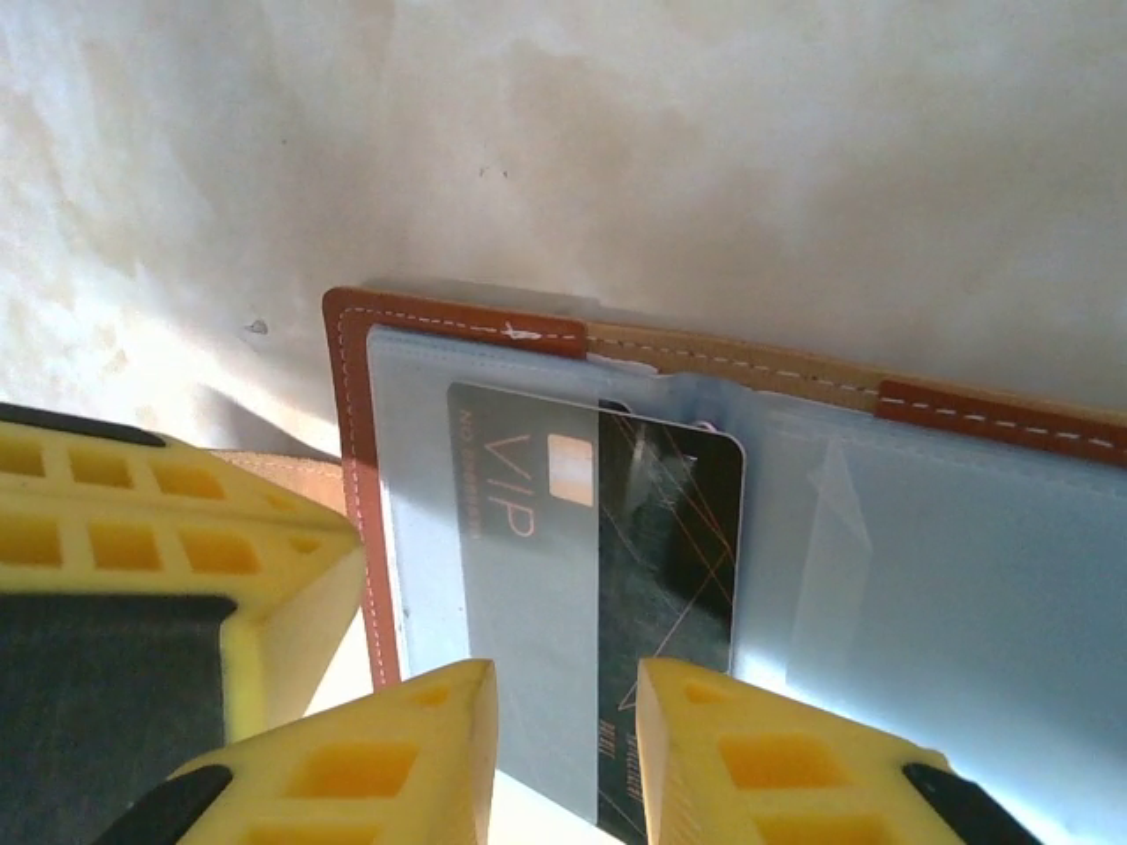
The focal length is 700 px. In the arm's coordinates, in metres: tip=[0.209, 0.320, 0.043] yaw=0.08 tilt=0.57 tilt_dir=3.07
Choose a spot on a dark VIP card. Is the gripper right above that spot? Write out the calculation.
Dark VIP card: at (590, 564)
Where the gripper would land: (643, 604)
Error right in the image ≈ -0.010 m
Error up in the image ≈ 0.005 m
Image right, in the arm's axes = (cos(yaw), sin(yaw)) = (cos(0.08), sin(0.08)) = (0.997, 0.080)
Image up, in the arm's axes = (-sin(yaw), cos(yaw)) = (-0.080, 0.997)
Move = error right × image right + error up × image up = -0.010 × (0.997, 0.080) + 0.005 × (-0.080, 0.997) = (-0.010, 0.004) m
New position = tip + move = (0.209, 0.320) + (-0.010, 0.004) = (0.199, 0.324) m
Length of the move = √((-0.010)² + 0.004²) = 0.011 m
Lined up (within 0.02 m)? 0.011 < 0.02, so yes
